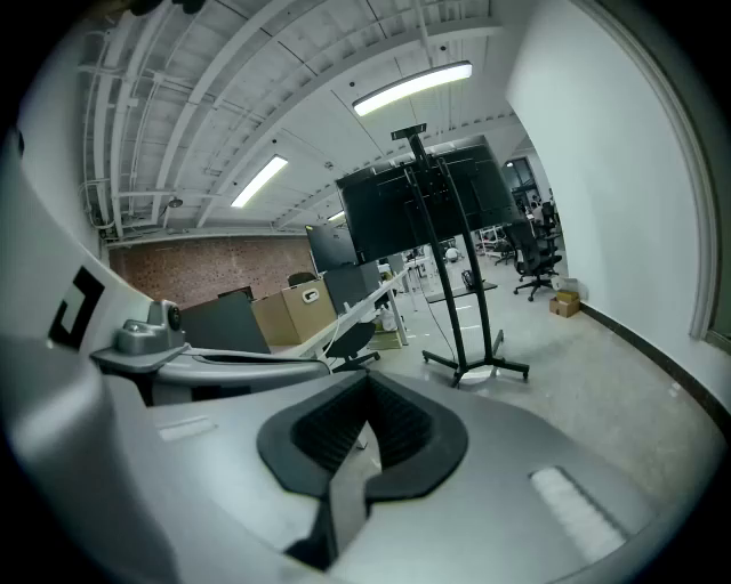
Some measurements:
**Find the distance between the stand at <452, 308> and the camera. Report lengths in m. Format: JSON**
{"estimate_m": 1.00}

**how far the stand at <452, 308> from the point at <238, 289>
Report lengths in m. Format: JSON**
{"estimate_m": 3.66}

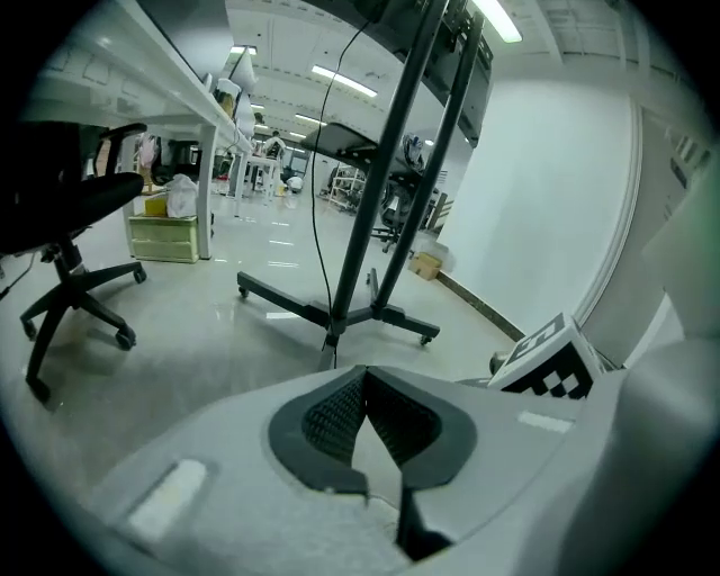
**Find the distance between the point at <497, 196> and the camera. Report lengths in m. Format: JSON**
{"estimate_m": 1.14}

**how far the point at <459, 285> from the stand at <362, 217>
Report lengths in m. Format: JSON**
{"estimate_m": 1.44}

